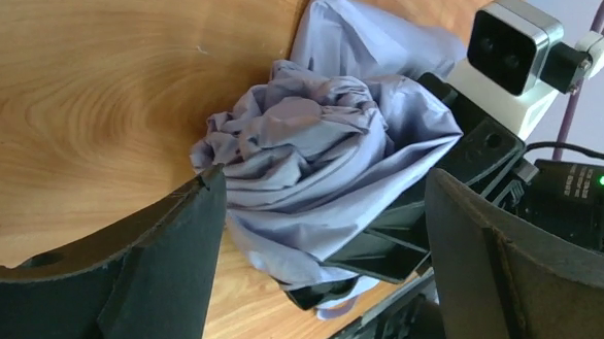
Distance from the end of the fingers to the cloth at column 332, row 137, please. 2.3 cm
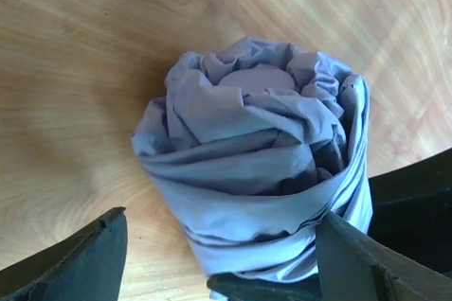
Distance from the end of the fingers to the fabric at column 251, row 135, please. 3.8 cm
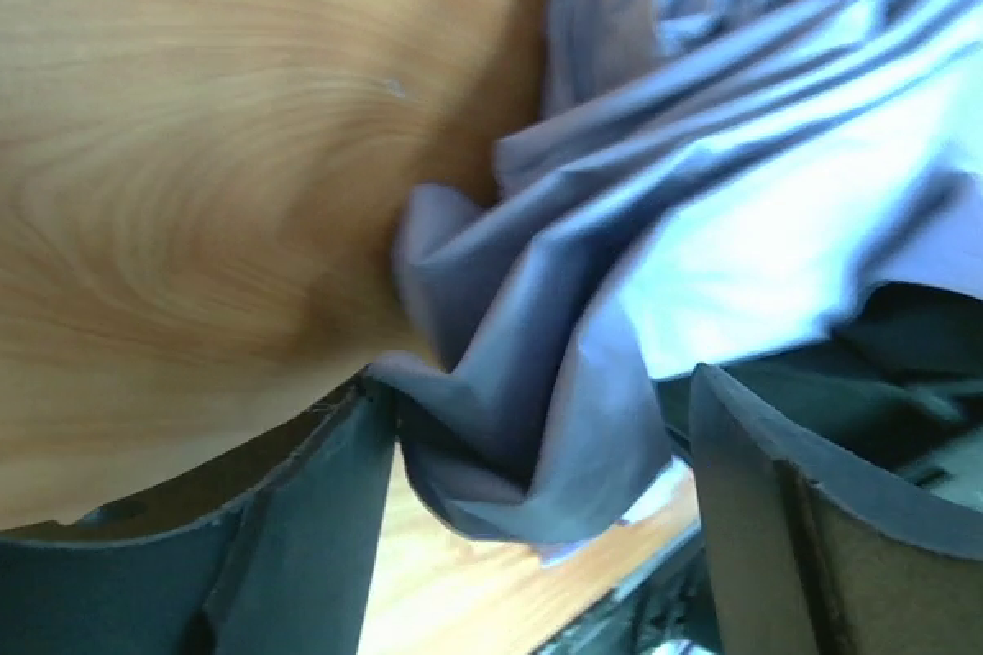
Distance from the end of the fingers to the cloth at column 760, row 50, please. 8.1 cm
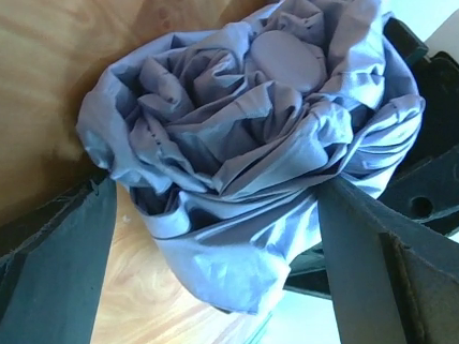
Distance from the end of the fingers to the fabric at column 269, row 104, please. 3.9 cm
